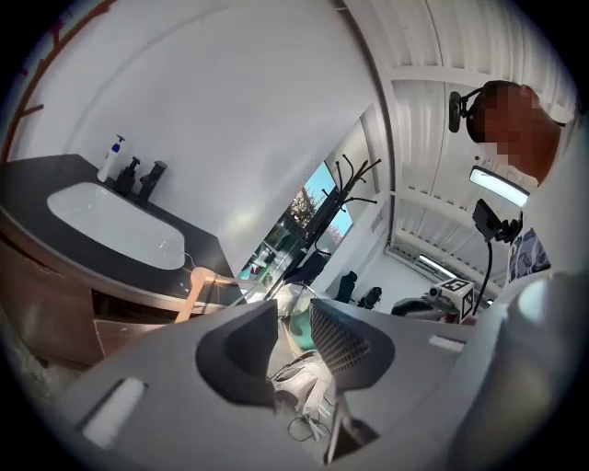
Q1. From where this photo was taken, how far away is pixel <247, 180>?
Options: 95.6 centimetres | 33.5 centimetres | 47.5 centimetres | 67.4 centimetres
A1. 67.4 centimetres

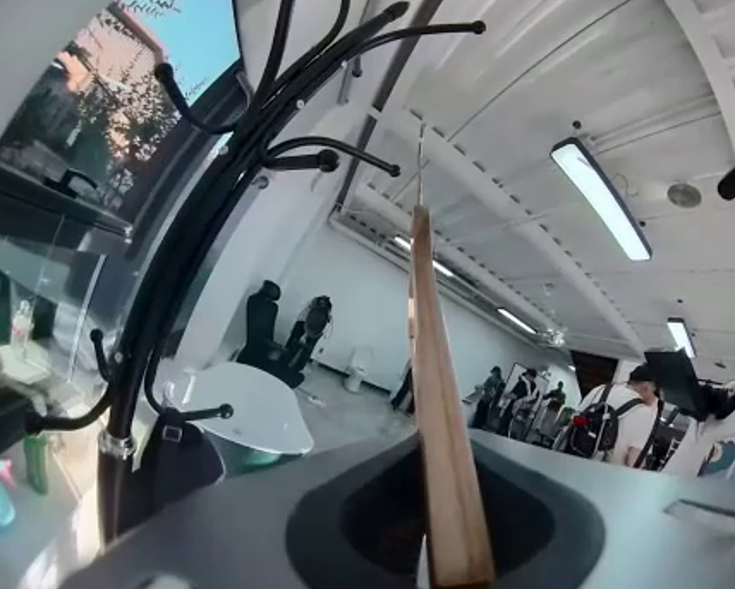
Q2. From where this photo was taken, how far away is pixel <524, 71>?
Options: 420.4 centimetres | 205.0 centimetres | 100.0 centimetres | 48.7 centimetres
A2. 100.0 centimetres

